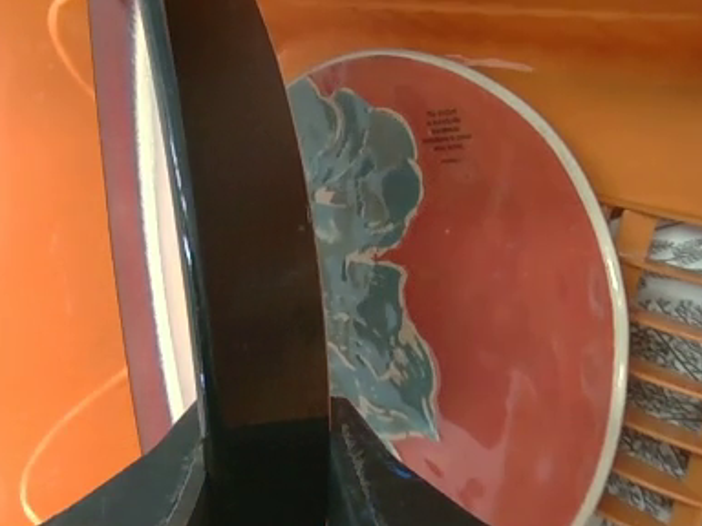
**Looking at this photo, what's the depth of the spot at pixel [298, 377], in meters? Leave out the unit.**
0.108

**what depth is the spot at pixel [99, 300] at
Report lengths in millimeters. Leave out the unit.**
337

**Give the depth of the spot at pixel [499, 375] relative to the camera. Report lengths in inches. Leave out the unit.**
9.5

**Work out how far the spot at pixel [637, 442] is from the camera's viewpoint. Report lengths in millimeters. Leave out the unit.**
230

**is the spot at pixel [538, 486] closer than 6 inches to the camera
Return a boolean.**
False

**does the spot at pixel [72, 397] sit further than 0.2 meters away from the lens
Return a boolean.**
True

